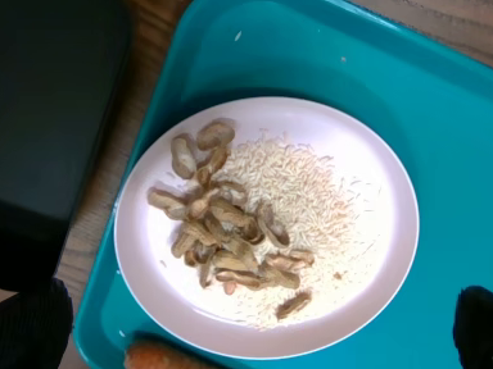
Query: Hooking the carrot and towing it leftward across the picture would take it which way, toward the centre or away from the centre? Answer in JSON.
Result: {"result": "away from the centre"}
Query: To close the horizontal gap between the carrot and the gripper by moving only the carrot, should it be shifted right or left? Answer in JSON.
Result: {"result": "right"}
